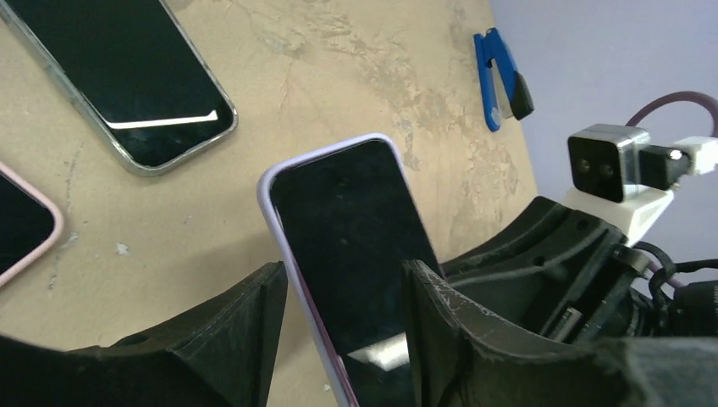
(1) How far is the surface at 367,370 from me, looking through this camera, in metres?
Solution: 0.173 metres
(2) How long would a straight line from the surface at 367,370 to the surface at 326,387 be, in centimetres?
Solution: 10.5 centimetres
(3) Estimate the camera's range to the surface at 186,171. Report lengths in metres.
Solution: 0.216 metres
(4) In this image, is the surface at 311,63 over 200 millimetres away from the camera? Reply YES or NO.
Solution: YES
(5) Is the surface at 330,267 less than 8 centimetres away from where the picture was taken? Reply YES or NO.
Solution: NO
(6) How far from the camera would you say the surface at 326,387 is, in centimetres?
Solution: 26.0 centimetres
